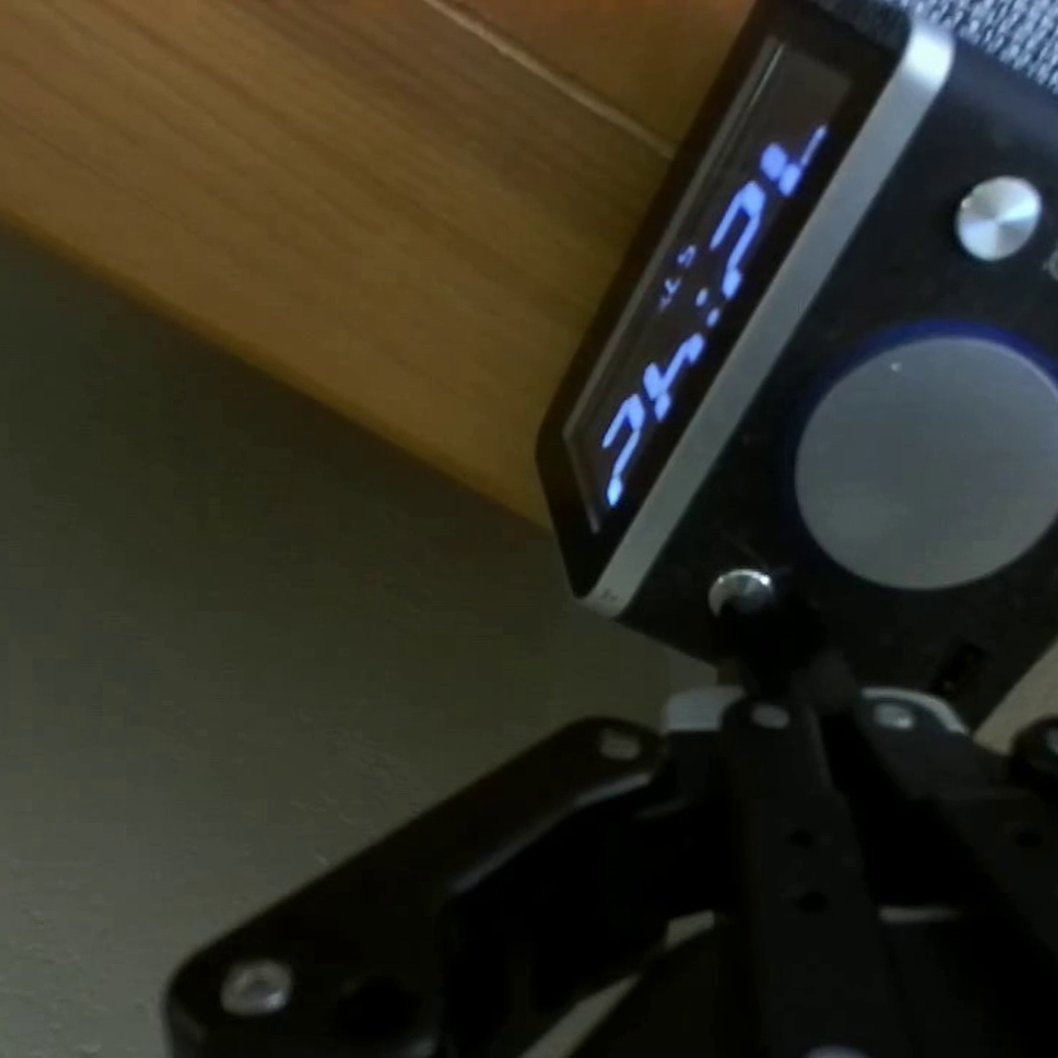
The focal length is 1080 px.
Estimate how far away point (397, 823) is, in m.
0.47
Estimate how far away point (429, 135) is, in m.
0.20
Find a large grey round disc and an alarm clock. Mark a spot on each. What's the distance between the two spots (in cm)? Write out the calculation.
Large grey round disc: pixel (939, 465), depth: about 15.4 cm
Alarm clock: pixel (763, 443), depth: about 15.8 cm
Difference in the image plane: about 2.5 cm
Depth difference = 15.8 - 15.4 = 0.4 cm
Straight-line distance = sqrt(difference in the image plane^2 + depth difference^2) = sqrt(2.5^2 + 0.4^2) = 2.5 cm
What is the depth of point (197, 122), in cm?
20.4
